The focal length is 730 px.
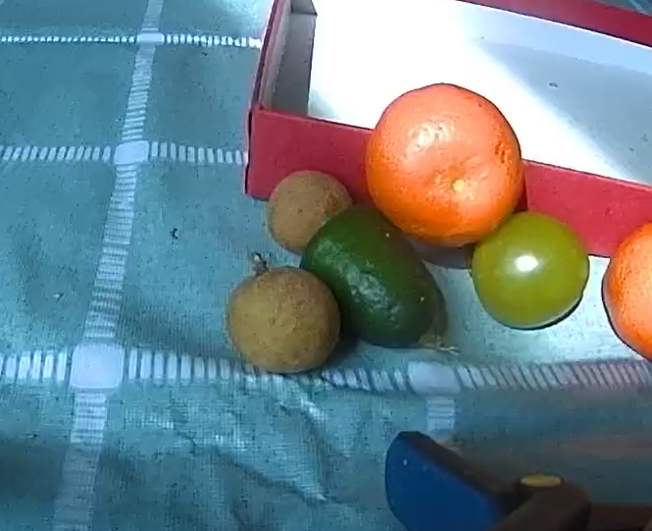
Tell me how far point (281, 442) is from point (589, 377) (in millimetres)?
96

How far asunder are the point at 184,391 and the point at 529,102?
0.768ft

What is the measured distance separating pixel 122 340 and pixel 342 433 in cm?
6.3

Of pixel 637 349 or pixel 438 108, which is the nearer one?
pixel 438 108

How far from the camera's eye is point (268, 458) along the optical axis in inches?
6.73

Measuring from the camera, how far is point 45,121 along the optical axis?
270mm

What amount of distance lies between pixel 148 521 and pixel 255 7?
1.015 feet

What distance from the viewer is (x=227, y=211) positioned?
9.41 inches

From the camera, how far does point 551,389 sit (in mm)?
200

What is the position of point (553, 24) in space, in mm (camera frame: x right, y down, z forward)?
(132, -130, 380)

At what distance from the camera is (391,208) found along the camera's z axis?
20.0 cm

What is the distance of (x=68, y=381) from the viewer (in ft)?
0.574

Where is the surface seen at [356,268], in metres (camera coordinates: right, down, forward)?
(0.008, 0.001, 0.192)

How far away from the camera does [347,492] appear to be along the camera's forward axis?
0.547 ft

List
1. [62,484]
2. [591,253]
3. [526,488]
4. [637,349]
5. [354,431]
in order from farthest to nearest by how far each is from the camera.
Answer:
[591,253]
[637,349]
[354,431]
[62,484]
[526,488]

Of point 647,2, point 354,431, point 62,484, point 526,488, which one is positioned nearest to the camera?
point 526,488

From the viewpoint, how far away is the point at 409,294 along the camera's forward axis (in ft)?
0.627

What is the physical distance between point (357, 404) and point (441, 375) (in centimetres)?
2.8

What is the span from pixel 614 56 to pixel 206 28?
0.754ft

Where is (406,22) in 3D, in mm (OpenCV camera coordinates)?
(47, -129, 380)

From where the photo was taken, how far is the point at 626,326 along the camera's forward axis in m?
0.211

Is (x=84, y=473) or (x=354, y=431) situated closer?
(x=84, y=473)

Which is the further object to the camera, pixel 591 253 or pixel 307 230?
pixel 591 253
